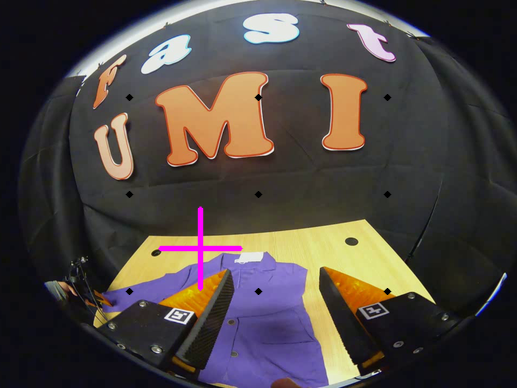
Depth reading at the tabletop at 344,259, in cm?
50.3 cm
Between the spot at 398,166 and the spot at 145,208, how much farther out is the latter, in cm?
11.7 cm
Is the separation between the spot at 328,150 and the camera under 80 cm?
Yes
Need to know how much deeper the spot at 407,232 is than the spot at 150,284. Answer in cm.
18.8 cm
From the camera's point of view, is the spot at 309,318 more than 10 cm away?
Yes
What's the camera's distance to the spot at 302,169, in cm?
54.8 cm
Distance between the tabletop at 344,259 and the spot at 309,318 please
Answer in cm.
27.8 cm
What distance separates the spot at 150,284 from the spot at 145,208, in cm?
36.2 cm
